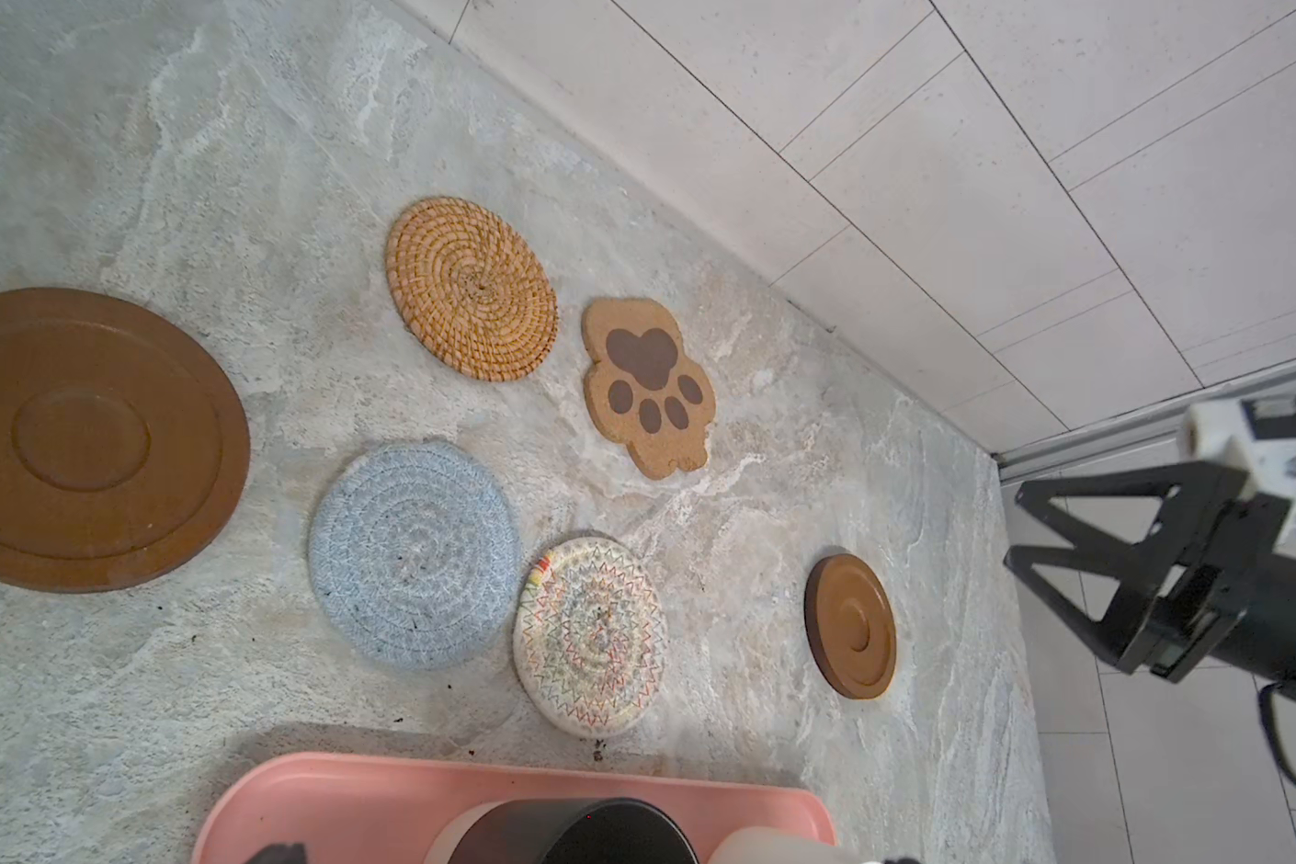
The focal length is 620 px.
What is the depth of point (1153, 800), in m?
0.638
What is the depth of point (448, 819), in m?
0.283
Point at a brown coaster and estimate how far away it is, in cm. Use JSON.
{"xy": [57, 415], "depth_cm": 23.4}
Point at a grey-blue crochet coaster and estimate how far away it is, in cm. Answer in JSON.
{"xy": [413, 553], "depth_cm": 30.0}
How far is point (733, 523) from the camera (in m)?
0.455
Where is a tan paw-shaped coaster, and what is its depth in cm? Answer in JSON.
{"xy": [652, 397], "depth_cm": 42.5}
